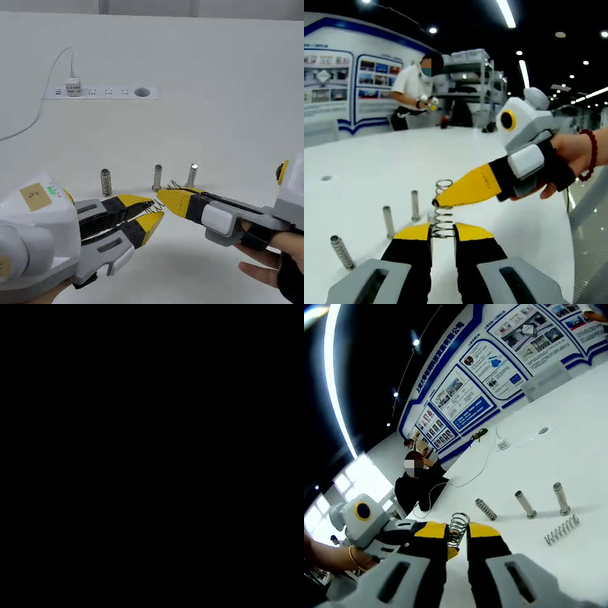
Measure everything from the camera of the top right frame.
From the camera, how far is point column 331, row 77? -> Looks like 1.35 meters.
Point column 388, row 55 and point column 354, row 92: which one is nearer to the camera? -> Point column 354, row 92 is nearer.
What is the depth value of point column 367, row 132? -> Depth: 2.13 meters.
